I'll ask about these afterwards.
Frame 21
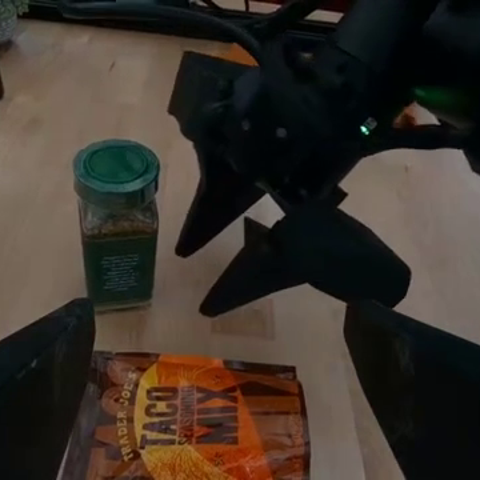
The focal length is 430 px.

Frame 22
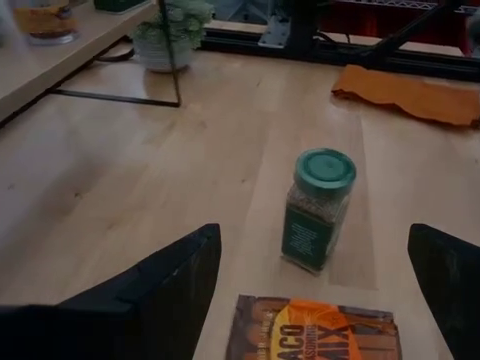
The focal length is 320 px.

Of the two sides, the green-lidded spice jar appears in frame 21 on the left.
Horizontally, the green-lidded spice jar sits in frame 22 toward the right.
